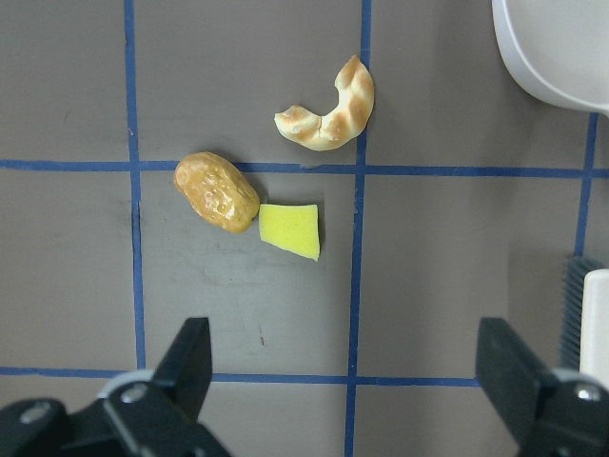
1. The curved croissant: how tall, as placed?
0.9 inches
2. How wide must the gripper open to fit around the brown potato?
2.3 inches
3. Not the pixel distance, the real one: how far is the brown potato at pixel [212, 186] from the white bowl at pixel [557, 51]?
14.7 inches
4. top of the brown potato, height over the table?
1.4 inches
